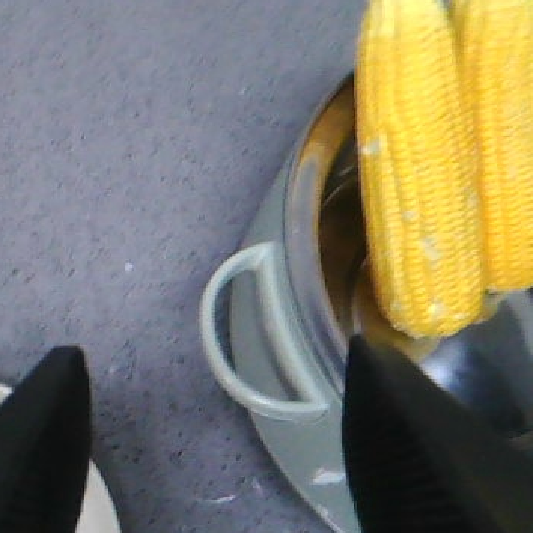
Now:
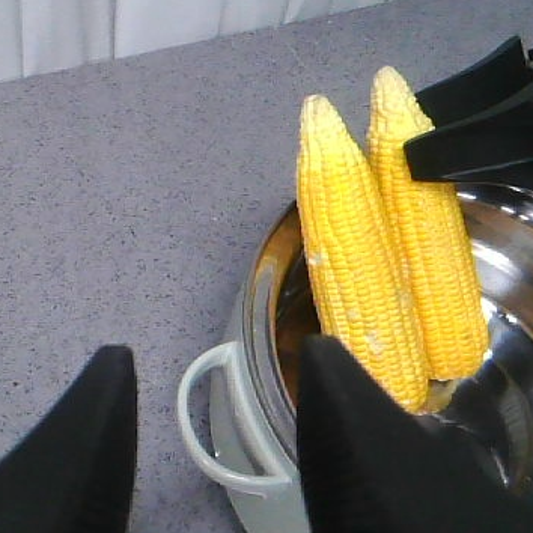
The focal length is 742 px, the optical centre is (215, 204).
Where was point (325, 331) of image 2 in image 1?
[372, 234]
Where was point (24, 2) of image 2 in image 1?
out of view
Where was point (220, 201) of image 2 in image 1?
[250, 69]
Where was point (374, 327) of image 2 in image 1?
[433, 231]
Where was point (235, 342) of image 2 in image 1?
[271, 243]
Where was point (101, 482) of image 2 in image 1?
on the gripper
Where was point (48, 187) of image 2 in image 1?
[53, 44]
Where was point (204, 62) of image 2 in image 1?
out of view
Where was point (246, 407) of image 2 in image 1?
[279, 325]
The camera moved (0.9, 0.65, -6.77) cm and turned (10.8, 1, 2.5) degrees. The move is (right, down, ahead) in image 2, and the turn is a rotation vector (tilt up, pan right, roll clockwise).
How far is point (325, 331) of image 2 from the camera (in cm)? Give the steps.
Same point in image 1: (372, 234)
Lens distortion: small
Without the rotation = (372, 234) rotated by (-10.8, -1, -2.5) degrees = (367, 370)
Parallax in x = 367 - 325 = 42 px
Pixels from centre = 367 - 215 = 152 px
Depth = (focal length * move right - pixels from centre * move ahead) / parallax = (742 * 0.9 - 152 * (-6.77)) / 42 = (667.8 - (-1029.04)) / 42 = 1696.84 / 42 = 40.4 cm
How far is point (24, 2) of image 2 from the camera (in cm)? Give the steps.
Same point in image 1: out of view, so can't triangulate
Depth by eye ~ 58.3 cm
